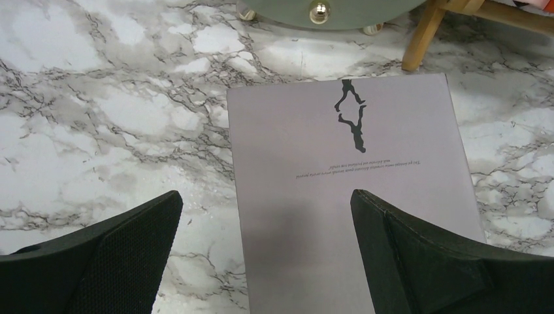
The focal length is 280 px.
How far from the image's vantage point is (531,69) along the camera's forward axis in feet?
1.22

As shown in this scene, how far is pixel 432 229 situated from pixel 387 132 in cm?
12.9

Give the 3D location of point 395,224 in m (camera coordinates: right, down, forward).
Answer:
(0.040, 0.022, 0.096)

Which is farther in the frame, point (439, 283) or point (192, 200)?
point (192, 200)

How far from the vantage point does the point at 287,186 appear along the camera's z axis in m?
0.19

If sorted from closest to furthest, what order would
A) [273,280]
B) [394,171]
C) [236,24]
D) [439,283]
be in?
1. [439,283]
2. [273,280]
3. [394,171]
4. [236,24]

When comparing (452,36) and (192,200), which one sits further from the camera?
(452,36)

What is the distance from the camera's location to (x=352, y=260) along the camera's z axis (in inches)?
7.40

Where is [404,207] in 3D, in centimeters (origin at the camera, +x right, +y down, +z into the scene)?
(8.9, 3.3, 20.0)

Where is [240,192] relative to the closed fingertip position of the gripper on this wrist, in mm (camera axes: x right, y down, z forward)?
(-19, 3, 39)

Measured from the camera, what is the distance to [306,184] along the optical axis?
194 mm

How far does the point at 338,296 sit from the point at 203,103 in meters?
0.24

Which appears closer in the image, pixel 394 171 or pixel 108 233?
pixel 108 233

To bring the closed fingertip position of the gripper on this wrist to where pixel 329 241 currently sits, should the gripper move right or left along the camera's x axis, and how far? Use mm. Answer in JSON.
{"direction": "right", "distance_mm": 41}

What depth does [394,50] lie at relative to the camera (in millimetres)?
354

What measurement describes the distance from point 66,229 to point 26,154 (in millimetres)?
90

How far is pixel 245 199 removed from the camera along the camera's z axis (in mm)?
188

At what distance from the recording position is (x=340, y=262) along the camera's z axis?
18.7 cm

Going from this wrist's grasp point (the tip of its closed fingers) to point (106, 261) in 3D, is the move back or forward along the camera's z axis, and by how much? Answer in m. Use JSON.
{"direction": "back", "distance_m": 0.065}

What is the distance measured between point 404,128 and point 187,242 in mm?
231

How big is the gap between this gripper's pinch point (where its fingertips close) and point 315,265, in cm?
6.9

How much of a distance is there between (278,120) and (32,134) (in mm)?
273

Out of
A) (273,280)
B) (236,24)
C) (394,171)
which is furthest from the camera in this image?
(236,24)

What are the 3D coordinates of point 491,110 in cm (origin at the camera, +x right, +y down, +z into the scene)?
(26.8, -6.4, 35.5)

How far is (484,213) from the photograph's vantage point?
329 mm

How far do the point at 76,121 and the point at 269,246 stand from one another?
0.26 metres

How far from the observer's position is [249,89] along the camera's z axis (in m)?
0.20
